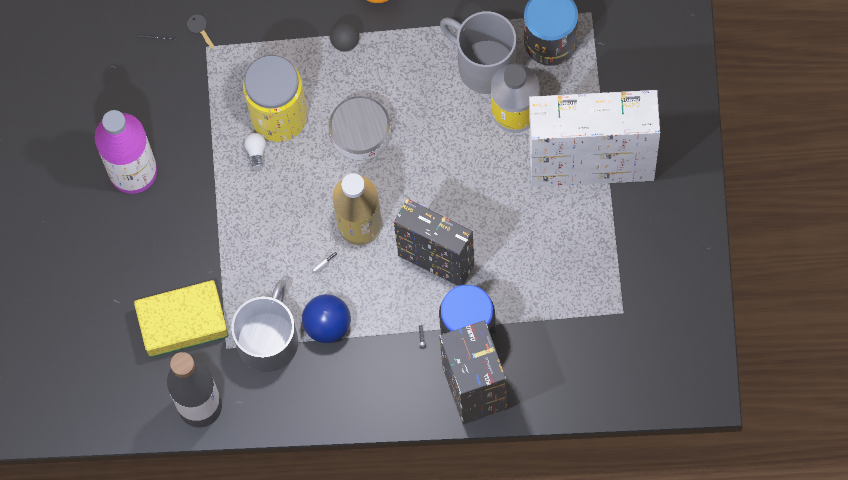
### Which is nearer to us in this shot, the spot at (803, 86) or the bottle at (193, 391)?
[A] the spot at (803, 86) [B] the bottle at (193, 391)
[B] the bottle at (193, 391)

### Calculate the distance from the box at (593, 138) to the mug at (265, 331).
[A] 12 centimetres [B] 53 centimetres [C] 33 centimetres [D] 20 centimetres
[B] 53 centimetres

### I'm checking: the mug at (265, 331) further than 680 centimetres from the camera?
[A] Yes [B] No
[B] No

